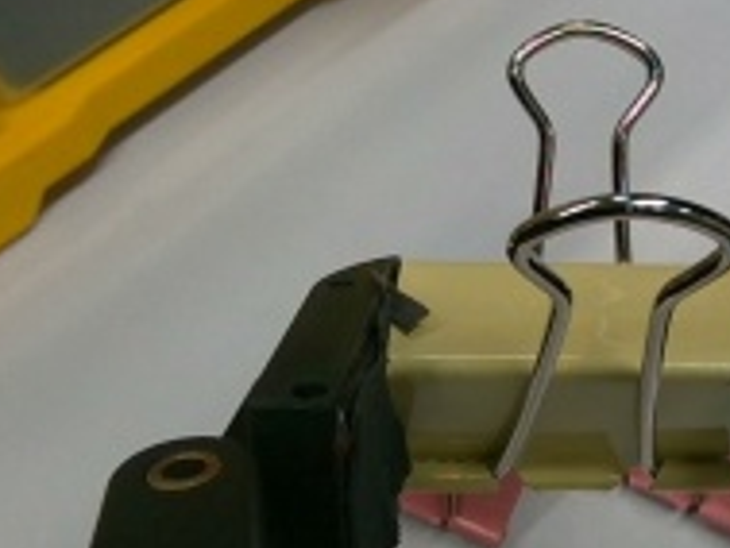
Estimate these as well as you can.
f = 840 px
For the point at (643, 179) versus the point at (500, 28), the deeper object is the point at (500, 28).
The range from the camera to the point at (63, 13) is twenty-four centimetres.
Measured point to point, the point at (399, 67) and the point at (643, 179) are eight centimetres apart.
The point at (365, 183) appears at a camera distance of twenty-four centimetres.
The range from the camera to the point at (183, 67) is twenty-six centimetres.
